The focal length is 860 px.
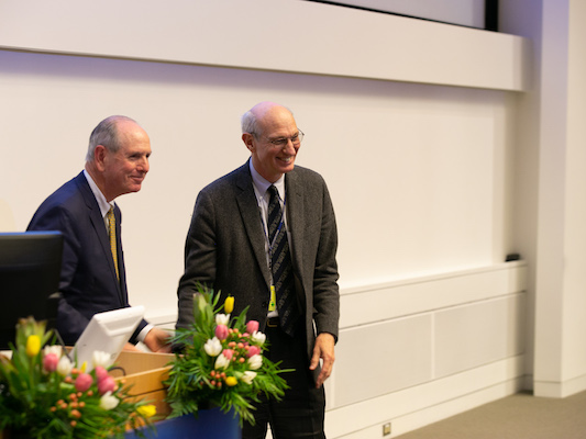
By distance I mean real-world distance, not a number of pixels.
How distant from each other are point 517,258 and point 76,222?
495 cm

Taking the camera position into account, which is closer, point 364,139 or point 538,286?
point 364,139

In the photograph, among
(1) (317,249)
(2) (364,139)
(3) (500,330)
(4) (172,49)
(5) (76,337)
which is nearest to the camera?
(5) (76,337)

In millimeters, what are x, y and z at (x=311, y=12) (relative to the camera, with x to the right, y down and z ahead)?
(116, -1288, 5372)

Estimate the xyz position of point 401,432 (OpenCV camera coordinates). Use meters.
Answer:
(0.77, 1.51, 6.12)

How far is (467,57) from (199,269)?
13.1 feet

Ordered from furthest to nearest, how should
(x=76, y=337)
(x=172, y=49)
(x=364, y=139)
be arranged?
(x=364, y=139), (x=172, y=49), (x=76, y=337)

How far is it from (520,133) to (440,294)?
1678 mm

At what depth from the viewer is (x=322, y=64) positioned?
215 inches

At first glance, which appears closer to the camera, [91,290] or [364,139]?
[91,290]

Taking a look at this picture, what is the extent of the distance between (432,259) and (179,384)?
14.5 feet

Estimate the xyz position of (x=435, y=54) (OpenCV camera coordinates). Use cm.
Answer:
(104, -121, 631)

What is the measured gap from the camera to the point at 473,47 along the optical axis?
6.62 meters

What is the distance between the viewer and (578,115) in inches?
275

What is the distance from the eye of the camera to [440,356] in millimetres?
6439

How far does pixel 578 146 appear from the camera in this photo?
275 inches

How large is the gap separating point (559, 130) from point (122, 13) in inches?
154

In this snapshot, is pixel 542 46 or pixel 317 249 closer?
pixel 317 249

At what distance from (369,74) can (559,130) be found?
195cm

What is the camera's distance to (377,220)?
6.11m

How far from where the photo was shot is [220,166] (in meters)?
4.97

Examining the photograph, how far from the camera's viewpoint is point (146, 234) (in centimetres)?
461

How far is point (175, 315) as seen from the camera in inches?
184
